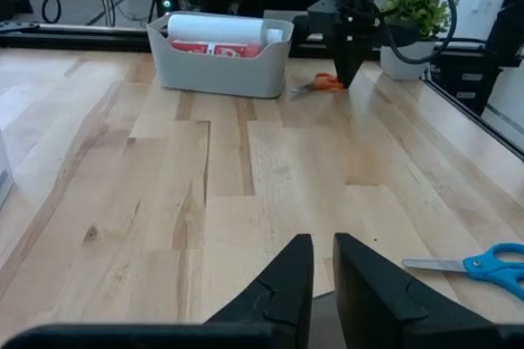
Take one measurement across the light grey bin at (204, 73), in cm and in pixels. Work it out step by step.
True size: about 18.4 cm
Opposite edges: (153, 55), (286, 59)
Size in pixels = sqrt((286 - 153)^2 + (59 - 55)^2) = 133 px
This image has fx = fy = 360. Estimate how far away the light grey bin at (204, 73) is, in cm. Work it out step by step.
Distance from the camera = focal length * true size / size in pixels = 360 * 18.4 / 133 = 49.8 cm
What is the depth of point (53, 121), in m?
0.42
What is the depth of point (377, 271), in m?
0.08
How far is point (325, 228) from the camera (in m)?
0.28
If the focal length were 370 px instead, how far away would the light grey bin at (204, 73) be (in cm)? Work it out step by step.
Distance from the camera = focal length * true size / size in pixels = 370 * 18.4 / 133 = 51.2 cm
